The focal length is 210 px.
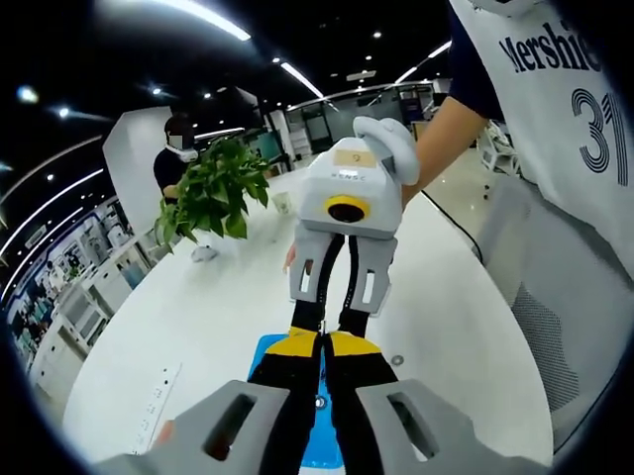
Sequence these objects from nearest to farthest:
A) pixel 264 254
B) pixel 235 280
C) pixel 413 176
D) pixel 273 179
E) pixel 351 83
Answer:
pixel 413 176 < pixel 235 280 < pixel 264 254 < pixel 273 179 < pixel 351 83

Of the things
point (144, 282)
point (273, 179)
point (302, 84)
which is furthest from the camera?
point (302, 84)

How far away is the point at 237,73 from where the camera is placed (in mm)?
2695

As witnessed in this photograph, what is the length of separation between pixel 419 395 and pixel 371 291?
108 mm

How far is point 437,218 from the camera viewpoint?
47.3cm

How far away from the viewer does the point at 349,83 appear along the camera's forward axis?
467.9cm

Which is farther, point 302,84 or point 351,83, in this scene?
point 351,83

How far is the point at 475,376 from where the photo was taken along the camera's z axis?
6.14 inches

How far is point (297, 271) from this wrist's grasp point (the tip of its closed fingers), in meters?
0.065

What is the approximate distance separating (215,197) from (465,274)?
54.2 centimetres

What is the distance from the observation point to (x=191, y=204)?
1.536 feet

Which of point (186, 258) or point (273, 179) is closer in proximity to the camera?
point (186, 258)

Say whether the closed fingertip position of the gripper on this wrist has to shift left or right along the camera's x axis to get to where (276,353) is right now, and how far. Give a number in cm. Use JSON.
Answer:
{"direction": "left", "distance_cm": 2.3}

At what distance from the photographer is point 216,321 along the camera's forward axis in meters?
0.377

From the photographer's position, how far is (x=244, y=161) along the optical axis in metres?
0.524

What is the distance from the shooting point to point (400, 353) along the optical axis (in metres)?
0.229

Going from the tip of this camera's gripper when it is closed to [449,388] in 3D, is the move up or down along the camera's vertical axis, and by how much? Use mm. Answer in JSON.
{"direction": "down", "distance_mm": 117}

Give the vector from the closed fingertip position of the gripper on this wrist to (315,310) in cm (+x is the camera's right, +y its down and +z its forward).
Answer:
(-0.8, -0.3, 4.0)

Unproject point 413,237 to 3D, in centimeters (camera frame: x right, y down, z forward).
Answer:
(20.8, -0.1, 43.8)

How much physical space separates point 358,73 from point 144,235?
5.866 meters

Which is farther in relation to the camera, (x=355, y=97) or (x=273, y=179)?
(x=355, y=97)

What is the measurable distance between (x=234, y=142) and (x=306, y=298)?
0.548m

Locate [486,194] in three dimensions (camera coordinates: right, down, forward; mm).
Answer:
(2141, -566, 2026)

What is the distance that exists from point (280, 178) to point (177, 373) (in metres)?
1.437

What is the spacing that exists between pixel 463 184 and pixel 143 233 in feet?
15.125

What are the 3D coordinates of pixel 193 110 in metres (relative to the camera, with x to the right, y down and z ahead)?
(-2.528, -2.547, 3.004)

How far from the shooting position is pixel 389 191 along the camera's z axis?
0.116m
